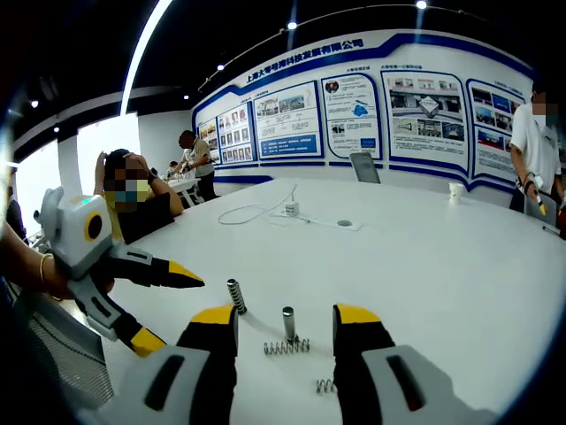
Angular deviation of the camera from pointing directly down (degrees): 71
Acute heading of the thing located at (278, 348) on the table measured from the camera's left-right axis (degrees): 0
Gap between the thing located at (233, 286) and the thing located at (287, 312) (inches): 3
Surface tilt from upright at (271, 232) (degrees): 90
